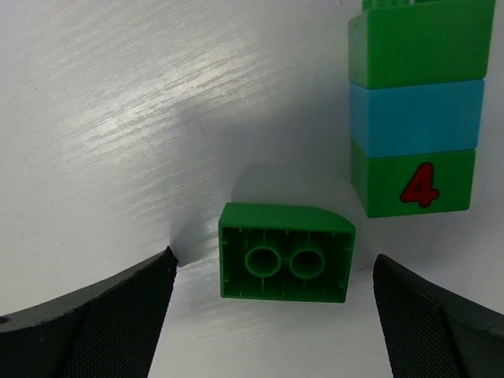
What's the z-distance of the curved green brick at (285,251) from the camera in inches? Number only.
5.1
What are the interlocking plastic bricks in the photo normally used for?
Building toy structures
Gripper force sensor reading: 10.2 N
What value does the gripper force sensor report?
10.2 N
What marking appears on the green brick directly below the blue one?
The brick is marked with a red number 4.
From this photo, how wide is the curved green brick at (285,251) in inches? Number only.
1.8
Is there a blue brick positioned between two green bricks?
Yes, a blue brick is positioned between two green bricks.
